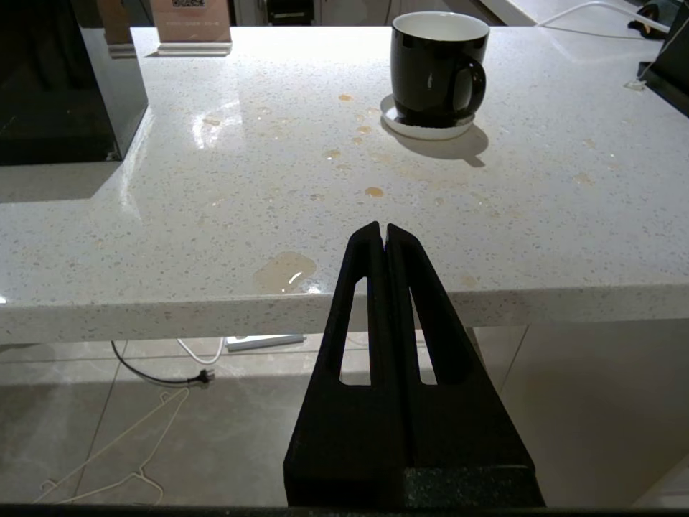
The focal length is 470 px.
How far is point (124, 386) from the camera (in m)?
1.24
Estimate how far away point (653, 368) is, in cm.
60.9
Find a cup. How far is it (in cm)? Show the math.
Location: (435, 68)
Edge pixels: (391, 67), (483, 72)
Span in pixels = √((483 − 391)² + (72 − 67)²) = 92 px
Real span ≈ 8.9 cm
Distance from the camera = focal length × real span / span in pixels = 470 × 8.9 / 92 = 45.5 cm
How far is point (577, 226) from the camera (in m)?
0.38
